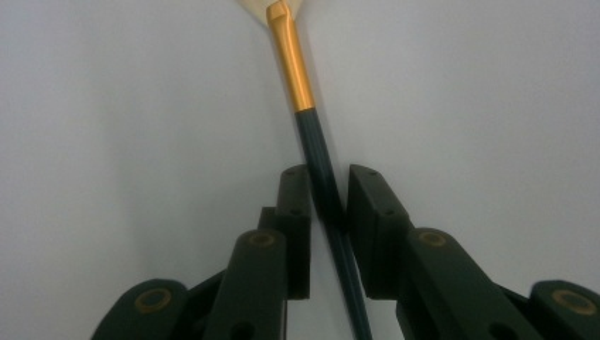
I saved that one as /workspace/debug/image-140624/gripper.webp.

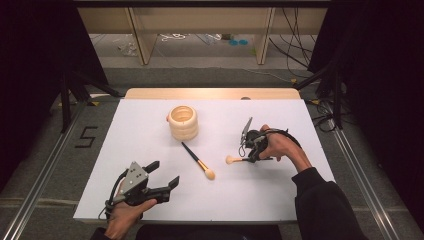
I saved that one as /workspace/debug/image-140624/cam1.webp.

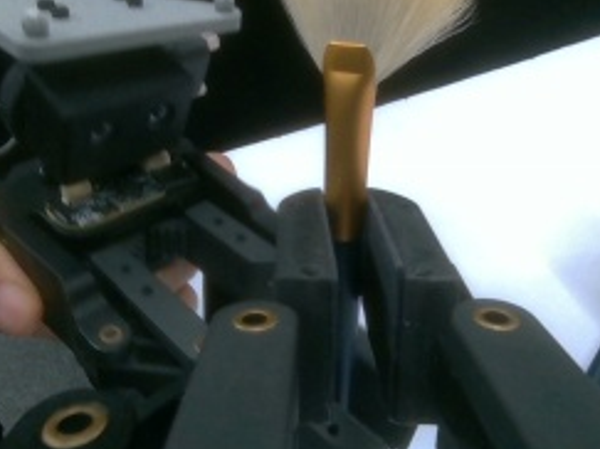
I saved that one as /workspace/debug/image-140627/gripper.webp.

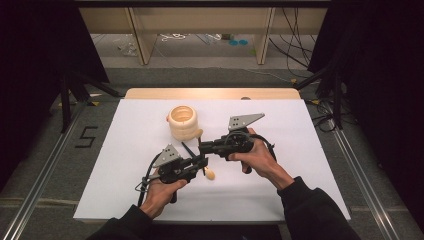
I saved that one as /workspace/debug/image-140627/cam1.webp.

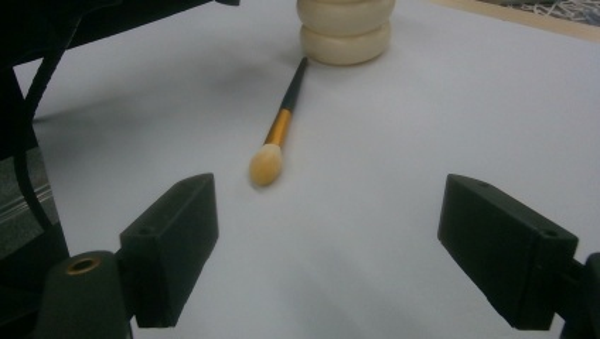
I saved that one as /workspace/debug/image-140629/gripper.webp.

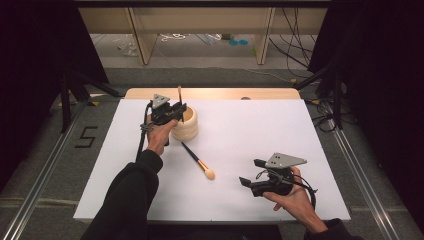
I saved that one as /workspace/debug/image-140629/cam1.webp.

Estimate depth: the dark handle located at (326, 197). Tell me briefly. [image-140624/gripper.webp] Close to 9.1 centimetres.
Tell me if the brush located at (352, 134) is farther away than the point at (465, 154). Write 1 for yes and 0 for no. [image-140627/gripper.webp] 0
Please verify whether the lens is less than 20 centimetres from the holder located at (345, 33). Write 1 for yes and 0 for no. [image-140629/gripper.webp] 0
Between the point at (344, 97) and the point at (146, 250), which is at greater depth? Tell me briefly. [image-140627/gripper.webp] It would be the point at (146, 250).
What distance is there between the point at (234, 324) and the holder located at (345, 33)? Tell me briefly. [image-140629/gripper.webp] Approximately 27.2 centimetres.
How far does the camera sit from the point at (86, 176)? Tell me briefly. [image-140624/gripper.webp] I'd estimate 11.0 centimetres.
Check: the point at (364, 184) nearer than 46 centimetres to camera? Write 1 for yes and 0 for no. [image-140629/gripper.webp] 1
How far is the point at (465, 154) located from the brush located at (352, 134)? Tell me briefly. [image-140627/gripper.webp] Roughly 34.1 centimetres.
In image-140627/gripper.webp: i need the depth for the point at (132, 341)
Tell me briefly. 12.9 centimetres from the camera.
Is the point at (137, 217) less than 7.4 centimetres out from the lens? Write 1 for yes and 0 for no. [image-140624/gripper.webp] 0
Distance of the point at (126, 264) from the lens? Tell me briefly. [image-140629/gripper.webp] About 6.5 centimetres.
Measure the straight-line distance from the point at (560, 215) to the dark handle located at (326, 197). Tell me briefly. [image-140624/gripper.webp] Somewhere around 9.1 centimetres.
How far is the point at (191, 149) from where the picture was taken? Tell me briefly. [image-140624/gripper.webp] Depth: 10.9 centimetres.
